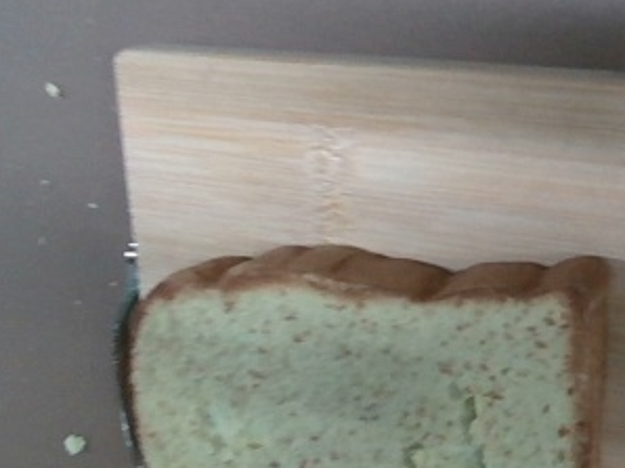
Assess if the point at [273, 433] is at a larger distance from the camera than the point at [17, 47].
no
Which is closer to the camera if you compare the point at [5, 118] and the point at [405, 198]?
the point at [405, 198]
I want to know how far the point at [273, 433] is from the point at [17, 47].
5.9 in
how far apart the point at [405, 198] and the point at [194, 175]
2.6 in
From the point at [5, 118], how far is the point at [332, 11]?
5.1 in
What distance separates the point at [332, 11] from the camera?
8.8 in
